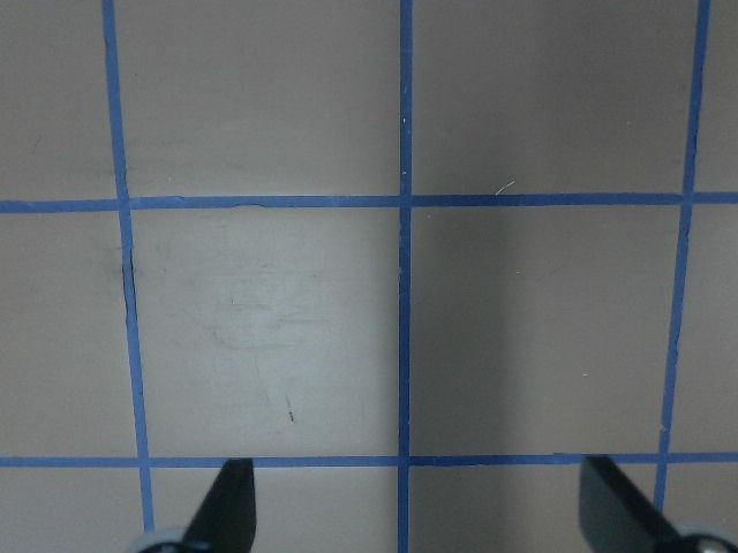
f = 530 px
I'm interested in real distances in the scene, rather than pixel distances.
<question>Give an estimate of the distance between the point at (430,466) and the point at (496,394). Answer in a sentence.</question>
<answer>I'd say 9.1 centimeters.</answer>
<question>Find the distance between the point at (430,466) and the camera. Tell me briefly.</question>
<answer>Approximately 49.6 centimeters.</answer>
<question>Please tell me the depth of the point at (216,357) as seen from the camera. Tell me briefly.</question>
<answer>47.9 centimeters, roughly.</answer>
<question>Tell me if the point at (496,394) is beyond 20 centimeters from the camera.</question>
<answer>yes</answer>
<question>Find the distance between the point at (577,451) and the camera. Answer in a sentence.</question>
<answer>That's 49.4 centimeters.</answer>
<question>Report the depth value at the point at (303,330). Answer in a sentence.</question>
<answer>I'd estimate 47.5 centimeters.</answer>
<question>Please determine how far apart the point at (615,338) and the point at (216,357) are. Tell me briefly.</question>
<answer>Best guess: 35.7 centimeters.</answer>
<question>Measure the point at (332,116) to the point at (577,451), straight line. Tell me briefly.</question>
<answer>Best guess: 37.3 centimeters.</answer>
